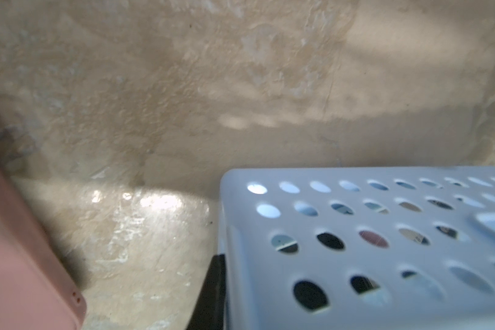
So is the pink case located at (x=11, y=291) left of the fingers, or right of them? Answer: That's left.
